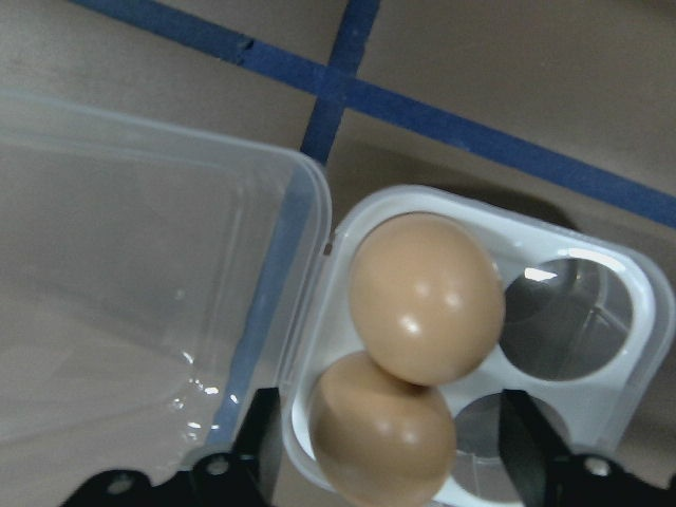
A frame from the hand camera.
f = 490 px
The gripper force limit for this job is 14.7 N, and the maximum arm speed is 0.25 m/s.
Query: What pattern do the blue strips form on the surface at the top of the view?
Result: A cross of intersecting lines
Query: Out of the spot at pixel (36, 371) and the spot at pixel (605, 162), which is closer in?
Result: spot at pixel (605, 162)
Query: In terms of distance to the camera, which is greater: the egg tray seen at (509, 376) or the spot at pixel (116, 339)?
Result: spot at pixel (116, 339)
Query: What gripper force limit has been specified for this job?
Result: 14.7 N
Query: Depth reading at the spot at pixel (443, 95) (metres)?
Result: 0.163
Query: camera to the spot at pixel (473, 352) longer than camera to the spot at pixel (378, 93)? Return a boolean.
Result: False
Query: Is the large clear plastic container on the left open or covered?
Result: Open
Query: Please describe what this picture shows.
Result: Two brown eggs rest in a small white holder with round openings, beside a clear plastic container on a brownish surface marked with blue lines, with dark gripper fingers at the lower edge.
